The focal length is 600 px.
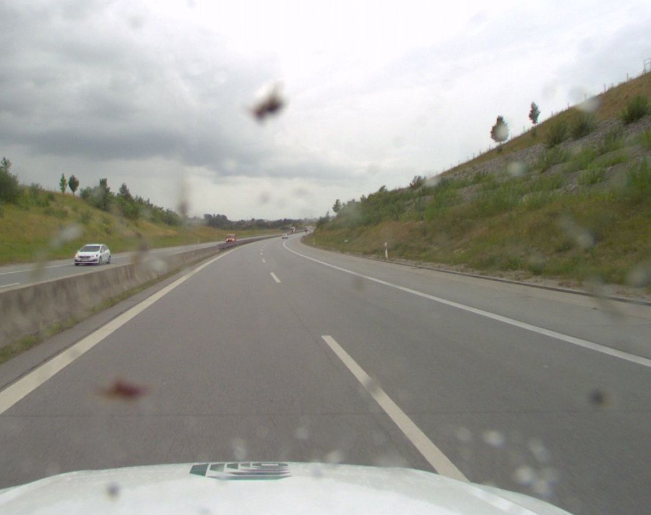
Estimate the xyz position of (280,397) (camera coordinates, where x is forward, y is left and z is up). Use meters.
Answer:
(5.76, 0.48, -1.31)

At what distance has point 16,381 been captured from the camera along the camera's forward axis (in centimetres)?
608

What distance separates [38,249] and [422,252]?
35.8 meters

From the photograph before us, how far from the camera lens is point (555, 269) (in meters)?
21.5

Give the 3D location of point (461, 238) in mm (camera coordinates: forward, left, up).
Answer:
(36415, -7483, 1101)

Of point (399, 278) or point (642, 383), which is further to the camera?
point (399, 278)

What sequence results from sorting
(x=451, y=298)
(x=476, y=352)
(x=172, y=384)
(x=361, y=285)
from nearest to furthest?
(x=172, y=384), (x=476, y=352), (x=451, y=298), (x=361, y=285)

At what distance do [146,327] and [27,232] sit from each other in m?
54.1

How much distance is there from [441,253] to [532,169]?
17.0 m

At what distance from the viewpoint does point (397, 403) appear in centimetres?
566

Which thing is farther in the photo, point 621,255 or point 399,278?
point 399,278

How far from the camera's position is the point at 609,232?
22.3 m

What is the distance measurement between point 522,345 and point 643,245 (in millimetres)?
12873

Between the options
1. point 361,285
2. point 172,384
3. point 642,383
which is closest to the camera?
point 172,384

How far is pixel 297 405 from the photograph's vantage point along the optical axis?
550 cm

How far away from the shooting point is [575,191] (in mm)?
35275

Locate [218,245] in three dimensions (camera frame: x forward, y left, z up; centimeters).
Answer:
(6604, 1247, 137)

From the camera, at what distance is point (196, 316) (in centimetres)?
1164

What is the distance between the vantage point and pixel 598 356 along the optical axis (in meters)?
8.24

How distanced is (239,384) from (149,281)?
14.3m

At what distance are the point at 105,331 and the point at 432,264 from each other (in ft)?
76.8

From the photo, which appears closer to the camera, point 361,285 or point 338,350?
point 338,350

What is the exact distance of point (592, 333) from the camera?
10.3 metres
